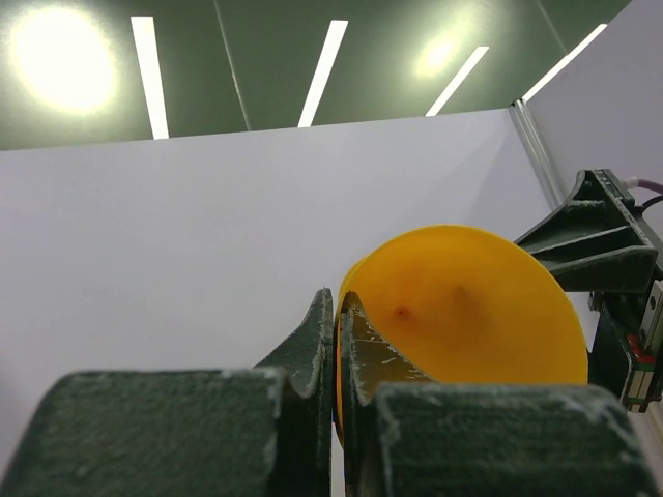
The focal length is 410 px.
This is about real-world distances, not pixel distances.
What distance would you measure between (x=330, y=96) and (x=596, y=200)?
108.49 inches

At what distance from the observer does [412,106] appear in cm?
301.1

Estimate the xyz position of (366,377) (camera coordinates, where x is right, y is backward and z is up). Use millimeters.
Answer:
(5, -74, -23)

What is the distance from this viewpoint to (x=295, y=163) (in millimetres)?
838

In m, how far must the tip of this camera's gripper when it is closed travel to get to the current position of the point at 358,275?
0.016

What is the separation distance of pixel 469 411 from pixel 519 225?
3.218 feet

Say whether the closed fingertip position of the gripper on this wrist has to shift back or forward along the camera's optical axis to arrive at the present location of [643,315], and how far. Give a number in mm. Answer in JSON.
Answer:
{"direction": "forward", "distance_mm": 64}

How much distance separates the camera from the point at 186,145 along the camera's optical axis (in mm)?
791

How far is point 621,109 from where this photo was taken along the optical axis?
81.6 centimetres

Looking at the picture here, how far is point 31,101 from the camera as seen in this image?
2.027 meters

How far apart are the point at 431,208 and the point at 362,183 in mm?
162

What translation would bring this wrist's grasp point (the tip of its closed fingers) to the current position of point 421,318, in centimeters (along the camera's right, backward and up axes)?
(3.7, -3.4, -1.2)

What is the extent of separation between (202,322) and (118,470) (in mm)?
689

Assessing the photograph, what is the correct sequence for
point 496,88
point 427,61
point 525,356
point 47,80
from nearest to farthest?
point 525,356 < point 47,80 < point 427,61 < point 496,88

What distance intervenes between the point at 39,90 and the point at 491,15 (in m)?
2.797

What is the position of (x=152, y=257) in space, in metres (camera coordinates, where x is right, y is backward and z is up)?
(-0.317, -0.694, -0.014)

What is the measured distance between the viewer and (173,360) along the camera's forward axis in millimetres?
642

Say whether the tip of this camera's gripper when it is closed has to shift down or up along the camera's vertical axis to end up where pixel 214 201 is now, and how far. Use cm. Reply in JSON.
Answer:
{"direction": "up", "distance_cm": 10.9}

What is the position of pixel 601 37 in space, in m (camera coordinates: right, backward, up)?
(0.565, -0.855, 0.452)

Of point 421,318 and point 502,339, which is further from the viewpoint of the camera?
point 421,318

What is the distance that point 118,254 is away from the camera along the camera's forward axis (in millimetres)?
680

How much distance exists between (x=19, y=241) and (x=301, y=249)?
0.462 meters

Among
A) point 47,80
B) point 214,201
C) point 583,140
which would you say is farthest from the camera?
point 47,80

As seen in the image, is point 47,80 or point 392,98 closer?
point 47,80

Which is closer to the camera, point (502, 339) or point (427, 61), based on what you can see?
point (502, 339)

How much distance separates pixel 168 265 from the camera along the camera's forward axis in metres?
0.696

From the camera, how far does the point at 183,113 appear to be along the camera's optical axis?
8.097 feet
